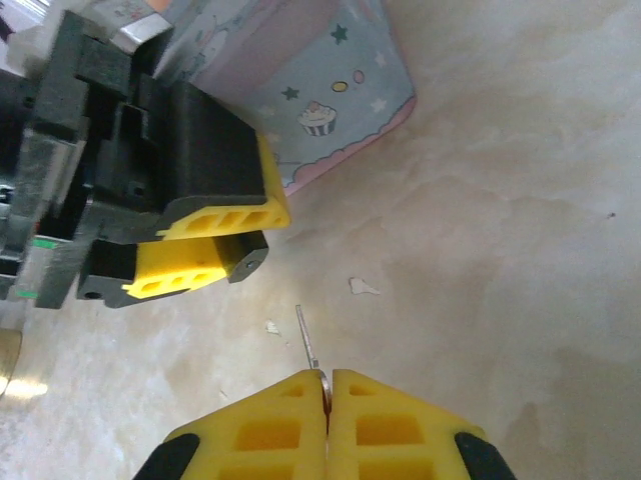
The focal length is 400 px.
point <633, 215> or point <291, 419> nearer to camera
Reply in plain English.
Point <291, 419>, by the look of it.
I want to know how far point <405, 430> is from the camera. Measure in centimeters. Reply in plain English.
Roughly 7.1 cm from the viewpoint.
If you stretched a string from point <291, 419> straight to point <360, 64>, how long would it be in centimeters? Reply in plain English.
Looks like 12.8 cm.
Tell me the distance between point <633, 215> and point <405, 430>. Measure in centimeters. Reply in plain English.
9.1 cm or so.
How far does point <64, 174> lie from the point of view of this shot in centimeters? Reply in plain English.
Its depth is about 10.4 cm.
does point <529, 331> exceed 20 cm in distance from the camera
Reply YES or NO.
NO
